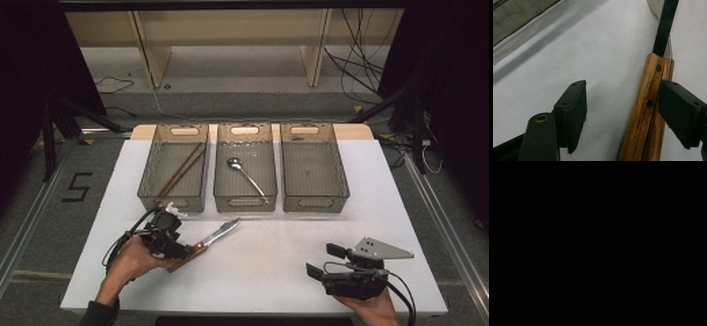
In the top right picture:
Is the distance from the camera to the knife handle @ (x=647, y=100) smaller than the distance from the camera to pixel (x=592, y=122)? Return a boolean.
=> true
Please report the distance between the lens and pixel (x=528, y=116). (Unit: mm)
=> about 119 millimeters
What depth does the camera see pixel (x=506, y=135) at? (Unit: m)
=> about 0.117 meters
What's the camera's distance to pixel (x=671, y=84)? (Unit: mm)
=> about 85 millimeters
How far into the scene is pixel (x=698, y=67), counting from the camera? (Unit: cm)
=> about 12.3 centimeters
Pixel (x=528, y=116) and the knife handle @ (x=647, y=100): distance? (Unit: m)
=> about 0.093 meters
